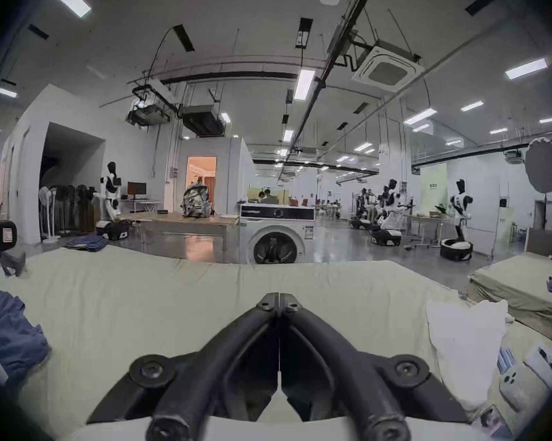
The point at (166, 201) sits 556.9 centimetres from the camera.
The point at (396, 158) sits 558.2 centimetres from the camera.
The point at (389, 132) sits 553.3 centimetres from the camera.
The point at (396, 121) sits 538.6 centimetres from the camera.
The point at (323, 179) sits 742.3 centimetres from the camera.
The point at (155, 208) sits 520.1 centimetres from the camera.
